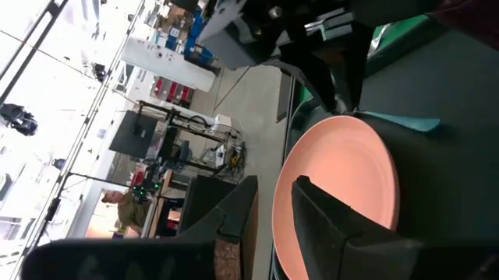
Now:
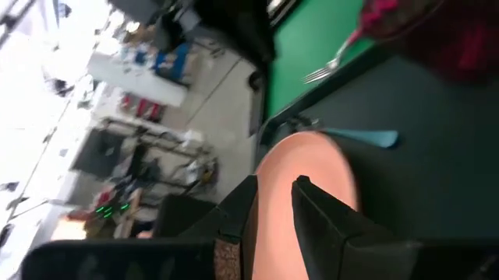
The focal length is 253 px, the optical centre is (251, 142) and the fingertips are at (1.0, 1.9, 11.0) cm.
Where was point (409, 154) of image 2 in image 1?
[457, 142]
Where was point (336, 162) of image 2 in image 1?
[374, 148]
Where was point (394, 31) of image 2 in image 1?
[455, 2]
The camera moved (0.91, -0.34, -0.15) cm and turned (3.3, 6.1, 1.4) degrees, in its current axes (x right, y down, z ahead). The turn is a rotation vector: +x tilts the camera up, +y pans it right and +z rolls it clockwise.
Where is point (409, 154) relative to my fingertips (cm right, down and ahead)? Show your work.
In image 1: (457, 142)
Lens distortion: small
With the camera's turn undone = (457, 142) rotated by (-3.3, -6.1, -1.4) degrees = (416, 152)
Disparity in x = 416 - 409 = 7 px, too small to triangulate
Depth by eye: about 28.2 cm
Right of the camera = (x - centre x) * depth / focal length = (409 - 251) * 28.2 / 253 = 17.6 cm
Down from the camera = (y - centre y) * depth / focal length = (154 - 142) * 28.2 / 253 = 1.3 cm
From the fingertips = (right, down, depth) - fingertips = (17.6, 1.3, 28.2) - (1.0, 1.9, 11.0) = (16.6, -0.6, 17.2) cm
Is that point where the fingertips would close? no
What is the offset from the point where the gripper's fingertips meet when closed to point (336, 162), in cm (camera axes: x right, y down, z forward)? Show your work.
In image 1: (374, 148)
Lens distortion: small
With the camera's turn undone = (374, 148) rotated by (-3.3, -6.1, -1.4) degrees = (343, 159)
Disparity in x = 343 - 336 = 7 px, too small to triangulate
Depth by eye: about 34.0 cm
Right of the camera = (x - centre x) * depth / focal length = (336 - 251) * 34.0 / 253 = 11.4 cm
Down from the camera = (y - centre y) * depth / focal length = (162 - 142) * 34.0 / 253 = 2.7 cm
From the fingertips = (right, down, depth) - fingertips = (11.4, 2.7, 34.0) - (1.0, 1.9, 11.0) = (10.4, 0.8, 23.0) cm
Is that point where the fingertips would close? no
